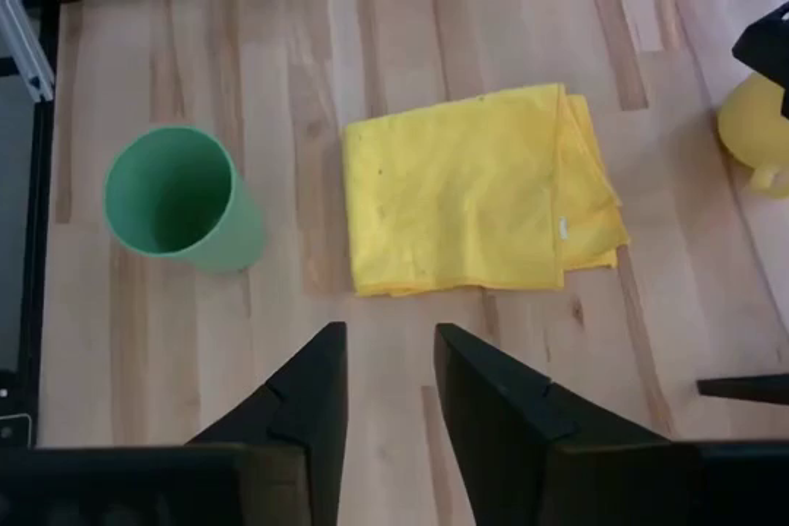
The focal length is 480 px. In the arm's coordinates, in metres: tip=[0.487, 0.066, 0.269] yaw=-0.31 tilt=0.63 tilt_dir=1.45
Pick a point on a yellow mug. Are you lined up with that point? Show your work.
Yellow mug: at (776, 145)
Spot straight below the gripper: (418, 372)
Offset right in the picture: about 0.256 m
Offset up in the picture: about 0.154 m
Picture right, in the arm's axes = (cos(yaw), sin(yaw)) = (cos(-0.31), sin(-0.31)) = (0.952, -0.305)
Picture up, in the arm's axes = (-sin(yaw), cos(yaw)) = (0.305, 0.952)
Move = offset right * picture right + offset up * picture up = 0.256 * (0.952, -0.305) + 0.154 * (0.305, 0.952) = (0.291, 0.069) m
Target = tip + move = (0.487, 0.066) + (0.291, 0.069) = (0.778, 0.135) m
Length of the move = sqrt(0.291^2 + 0.069^2) = 0.299 m
Lined up (within 0.02 m)? 0.299 >= 0.02, so no
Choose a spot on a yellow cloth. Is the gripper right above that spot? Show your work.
Yellow cloth: at (484, 203)
Spot straight below the gripper: (418, 372)
Offset right in the picture: about 0.057 m
Offset up in the picture: about 0.132 m
Picture right, in the arm's axes = (cos(yaw), sin(yaw)) = (cos(-0.31), sin(-0.31)) = (0.952, -0.305)
Picture up, in the arm's axes = (-sin(yaw), cos(yaw)) = (0.305, 0.952)
Move = offset right * picture right + offset up * picture up = 0.057 * (0.952, -0.305) + 0.132 * (0.305, 0.952) = (0.095, 0.108) m
Target = tip + move = (0.487, 0.066) + (0.095, 0.108) = (0.582, 0.174) m
Length of the move = sqrt(0.095^2 + 0.108^2) = 0.144 m
Lined up (within 0.02 m)? 0.144 >= 0.02, so no
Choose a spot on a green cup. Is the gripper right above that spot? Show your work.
Green cup: at (178, 205)
Spot straight below the gripper: (418, 372)
Offset right in the picture: about -0.182 m
Offset up in the picture: about 0.125 m
Picture right, in the arm's axes = (cos(yaw), sin(yaw)) = (cos(-0.31), sin(-0.31)) = (0.952, -0.305)
Picture up, in the arm's axes = (-sin(yaw), cos(yaw)) = (0.305, 0.952)
Move = offset right * picture right + offset up * picture up = -0.182 * (0.952, -0.305) + 0.125 * (0.305, 0.952) = (-0.135, 0.175) m
Target = tip + move = (0.487, 0.066) + (-0.135, 0.175) = (0.352, 0.241) m
Length of the move = sqrt((-0.135)^2 + 0.175^2) = 0.221 m
Lined up (within 0.02 m)? 0.221 >= 0.02, so no
